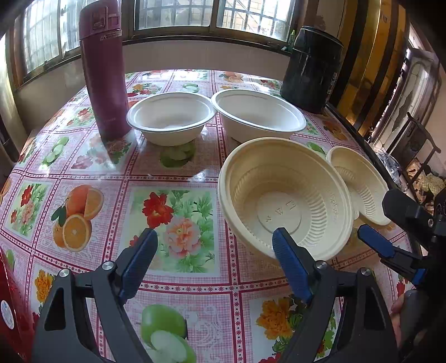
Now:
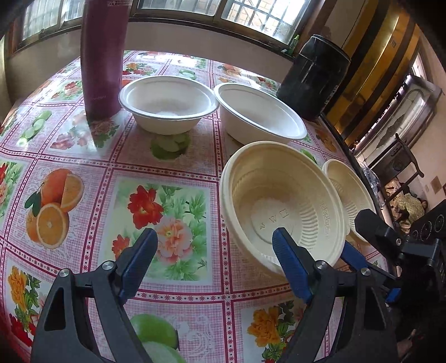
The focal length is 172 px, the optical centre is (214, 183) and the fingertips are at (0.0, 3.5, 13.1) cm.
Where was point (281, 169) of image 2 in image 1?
[283, 163]
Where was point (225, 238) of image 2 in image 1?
[231, 232]
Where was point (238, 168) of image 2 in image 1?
[235, 168]
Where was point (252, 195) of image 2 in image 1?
[257, 190]
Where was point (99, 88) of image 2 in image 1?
[107, 112]
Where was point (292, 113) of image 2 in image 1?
[291, 107]
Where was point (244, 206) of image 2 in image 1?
[249, 202]
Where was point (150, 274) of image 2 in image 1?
[162, 267]
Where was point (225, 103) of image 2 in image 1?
[221, 109]
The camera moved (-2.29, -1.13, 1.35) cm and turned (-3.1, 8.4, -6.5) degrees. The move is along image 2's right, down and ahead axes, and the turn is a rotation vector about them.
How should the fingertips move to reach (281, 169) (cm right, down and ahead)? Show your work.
Match in image 1: (283, 163)
Lens distortion: small
Corrected for the turn = (283, 163) rotated by (3.1, -8.4, 6.5) degrees = (258, 161)
Disparity in x = 258 - 281 = -23 px
Pixels from centre = 258 - 214 = 44 px
Depth = (focal length · move right - pixels from centre · move ahead) / disparity = (172 · (-2.29) - 44 · 1.35) / (-23) = (-393.88 - 59.4) / (-23) = -453.28 / (-23) = 19.7 cm
Right of the camera ≈ 8.2 cm
Down from the camera ≈ -1.6 cm
Offset = (right, down, depth) - fingertips = (8.2, -1.6, 19.7) - (0.0, 3.5, 13.1) = (8.2, -5.1, 6.6) cm
If I closed now, would that point be between the fingertips? no
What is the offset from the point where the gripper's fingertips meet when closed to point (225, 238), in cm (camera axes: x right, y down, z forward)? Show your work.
Match in image 1: (231, 232)
Lens distortion: small
Corrected for the turn = (231, 232) rotated by (3.1, -8.4, 6.5) degrees = (201, 222)
Disparity in x = 201 - 225 = -24 px
Pixels from centre = 201 - 214 = -13 px
Depth = (focal length · move right - pixels from centre · move ahead) / disparity = (172 · (-2.29) - (-13) · 1.35) / (-24) = (-393.88 - (-17.55)) / (-24) = -376.33 / (-24) = 15.7 cm
Right of the camera ≈ 1.1 cm
Down from the camera ≈ 5.2 cm
Offset = (right, down, depth) - fingertips = (1.1, 5.2, 15.7) - (0.0, 3.5, 13.1) = (1.1, 1.7, 2.6) cm
If I closed now, would that point be between the fingertips? no
